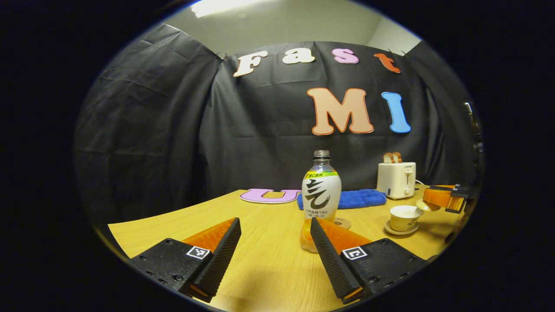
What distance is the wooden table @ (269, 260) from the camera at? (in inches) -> 7
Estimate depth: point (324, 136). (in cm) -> 76
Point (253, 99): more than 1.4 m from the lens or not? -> no
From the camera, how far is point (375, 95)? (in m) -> 0.63
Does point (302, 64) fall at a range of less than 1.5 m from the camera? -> yes
